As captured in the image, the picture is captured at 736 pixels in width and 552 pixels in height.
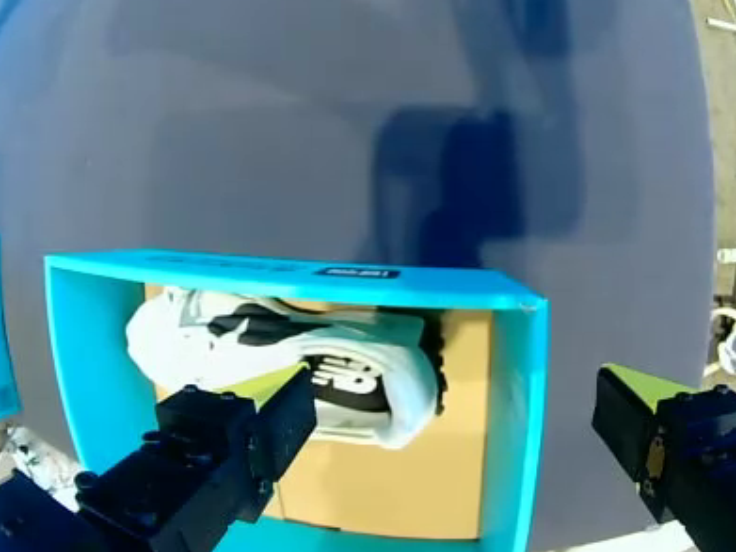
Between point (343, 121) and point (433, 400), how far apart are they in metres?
0.244

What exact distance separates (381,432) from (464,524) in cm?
20.6

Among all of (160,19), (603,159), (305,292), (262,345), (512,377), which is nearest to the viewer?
(305,292)

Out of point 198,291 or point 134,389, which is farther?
point 134,389

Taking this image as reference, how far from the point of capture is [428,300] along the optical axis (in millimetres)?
200

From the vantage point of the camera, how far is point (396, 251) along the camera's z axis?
1.121 ft

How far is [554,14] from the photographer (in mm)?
293

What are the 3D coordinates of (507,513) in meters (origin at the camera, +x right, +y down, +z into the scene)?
(0.087, 0.174, 0.236)

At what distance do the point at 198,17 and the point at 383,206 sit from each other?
312 millimetres

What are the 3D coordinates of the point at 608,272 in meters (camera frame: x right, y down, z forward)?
(0.215, 0.002, 0.312)

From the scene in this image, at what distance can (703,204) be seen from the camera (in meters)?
0.287

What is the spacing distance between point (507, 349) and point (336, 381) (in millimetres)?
135

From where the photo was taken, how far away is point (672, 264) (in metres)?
0.300

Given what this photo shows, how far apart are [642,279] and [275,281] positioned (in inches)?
12.44

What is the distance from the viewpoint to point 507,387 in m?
0.263

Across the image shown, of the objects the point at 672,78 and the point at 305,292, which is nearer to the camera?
the point at 305,292

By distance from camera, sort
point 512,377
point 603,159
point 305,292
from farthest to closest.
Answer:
1. point 603,159
2. point 512,377
3. point 305,292

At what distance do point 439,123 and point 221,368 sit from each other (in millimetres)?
269

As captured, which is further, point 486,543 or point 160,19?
point 160,19

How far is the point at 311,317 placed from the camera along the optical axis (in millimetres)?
324

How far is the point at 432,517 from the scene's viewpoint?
0.358 meters

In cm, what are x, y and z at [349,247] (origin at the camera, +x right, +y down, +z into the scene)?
(-1.7, -2.4, 34.8)

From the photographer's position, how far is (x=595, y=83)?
295 millimetres
